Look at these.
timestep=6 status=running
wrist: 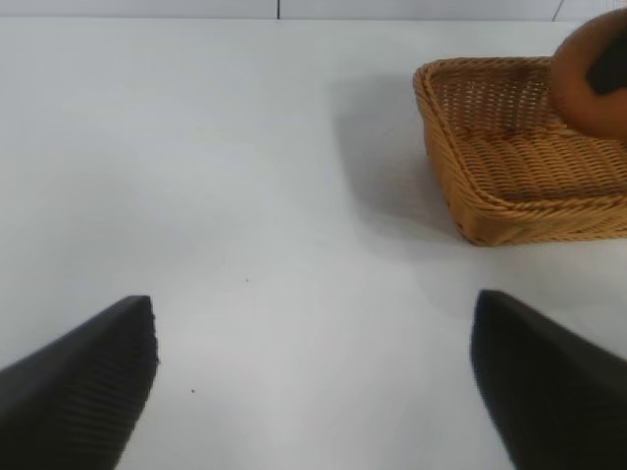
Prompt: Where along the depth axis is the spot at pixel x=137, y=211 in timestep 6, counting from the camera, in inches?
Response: 17.6

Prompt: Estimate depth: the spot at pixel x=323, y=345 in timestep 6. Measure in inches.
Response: 15.1

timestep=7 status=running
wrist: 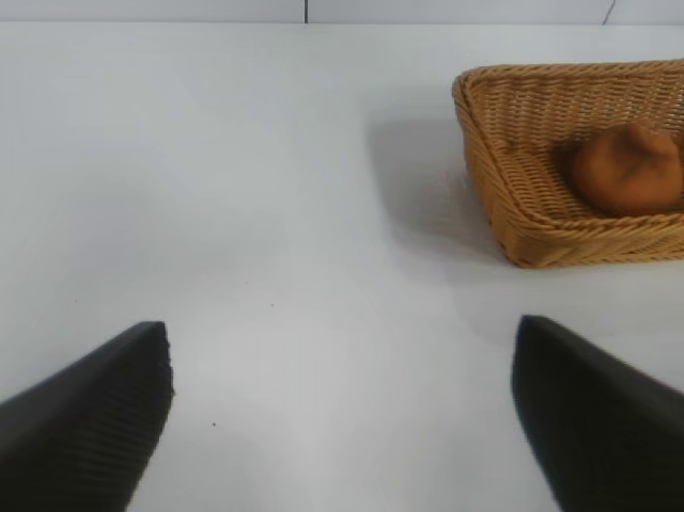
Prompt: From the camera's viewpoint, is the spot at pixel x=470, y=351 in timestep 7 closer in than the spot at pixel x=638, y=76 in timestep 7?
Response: Yes.

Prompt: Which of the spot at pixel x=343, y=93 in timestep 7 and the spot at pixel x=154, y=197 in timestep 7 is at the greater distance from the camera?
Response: spot at pixel x=343, y=93 in timestep 7

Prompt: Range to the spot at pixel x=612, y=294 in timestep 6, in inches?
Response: 16.8

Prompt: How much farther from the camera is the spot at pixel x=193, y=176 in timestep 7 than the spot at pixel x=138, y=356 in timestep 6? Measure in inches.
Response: 14.8

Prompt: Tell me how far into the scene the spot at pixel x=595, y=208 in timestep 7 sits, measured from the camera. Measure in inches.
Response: 19.2

